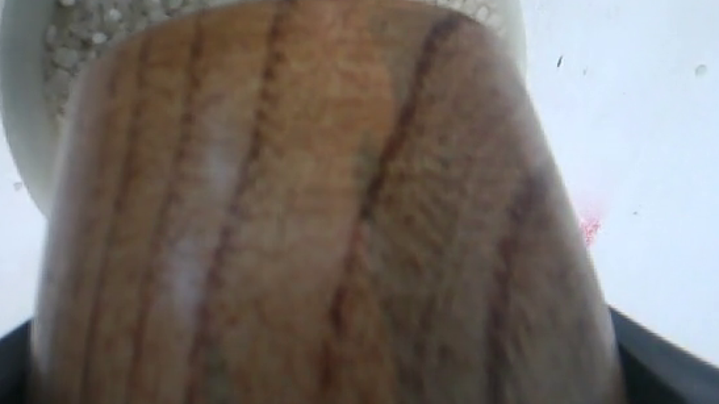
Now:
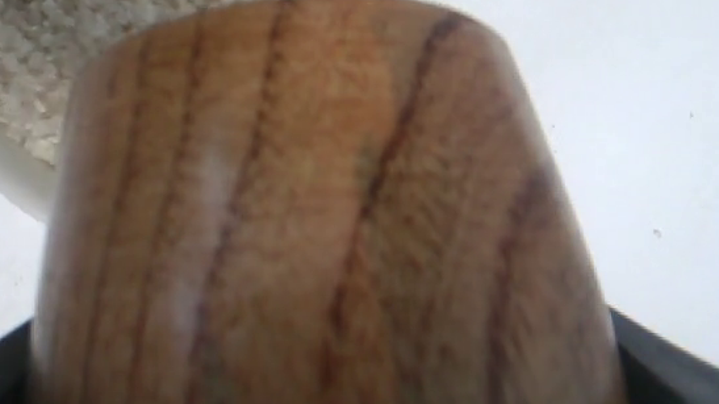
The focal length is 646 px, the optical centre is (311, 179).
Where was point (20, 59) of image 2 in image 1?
hidden
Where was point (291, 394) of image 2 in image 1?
moved
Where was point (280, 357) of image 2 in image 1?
moved
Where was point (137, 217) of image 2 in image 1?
moved
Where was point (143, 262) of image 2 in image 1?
moved
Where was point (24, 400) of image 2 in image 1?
on the gripper
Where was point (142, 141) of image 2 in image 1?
moved
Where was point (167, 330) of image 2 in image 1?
moved
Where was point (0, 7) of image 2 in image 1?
[92, 58]
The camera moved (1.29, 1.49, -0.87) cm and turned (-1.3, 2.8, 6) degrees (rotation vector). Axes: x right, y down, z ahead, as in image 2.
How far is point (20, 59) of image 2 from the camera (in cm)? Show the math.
Match in image 1: hidden, so can't triangulate
Estimated depth: about 15.3 cm
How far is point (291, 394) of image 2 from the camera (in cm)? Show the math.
Match in image 1: it moved, so can't triangulate
Estimated depth: about 6.4 cm
